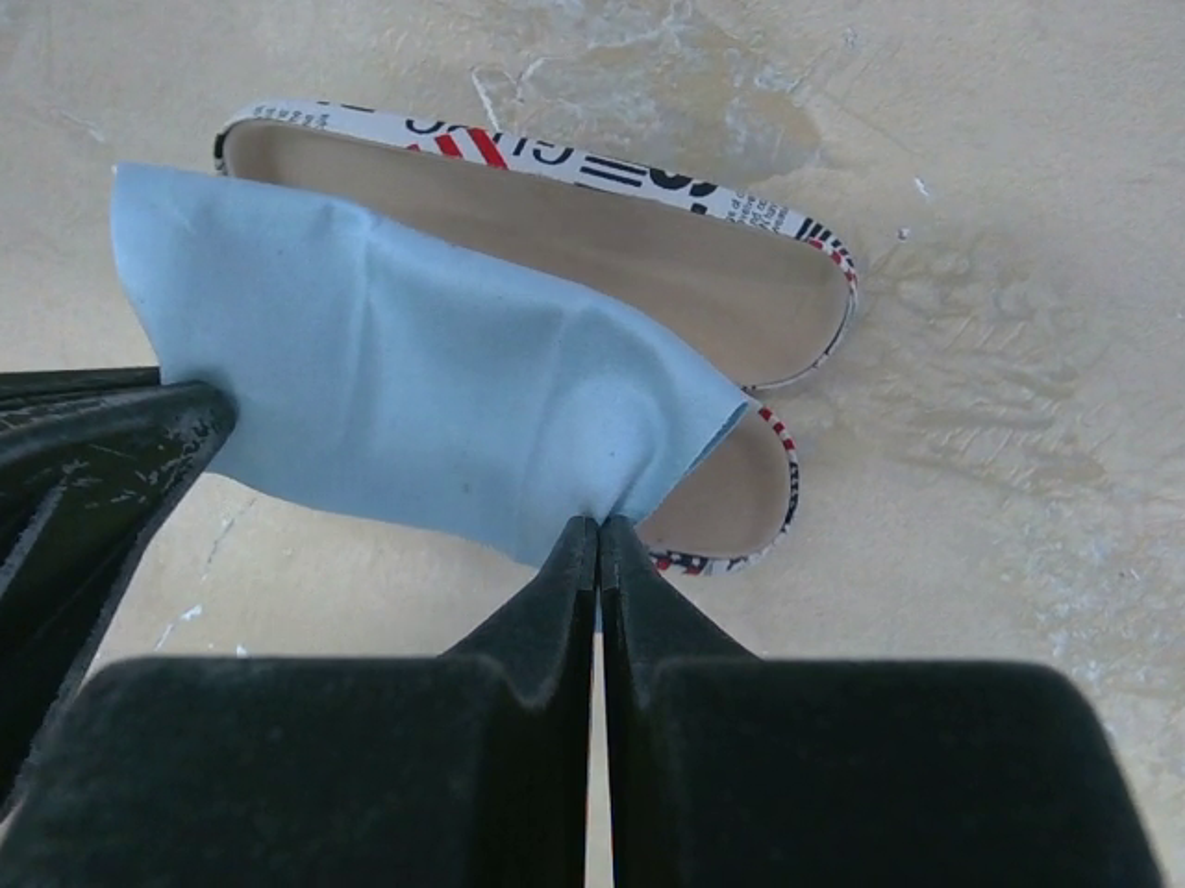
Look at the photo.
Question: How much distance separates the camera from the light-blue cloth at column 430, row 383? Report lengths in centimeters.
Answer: approx. 15.2 cm

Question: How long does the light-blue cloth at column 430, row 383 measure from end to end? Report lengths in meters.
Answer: approx. 0.110 m

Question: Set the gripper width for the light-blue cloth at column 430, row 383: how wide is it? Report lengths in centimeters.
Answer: approx. 6.2 cm

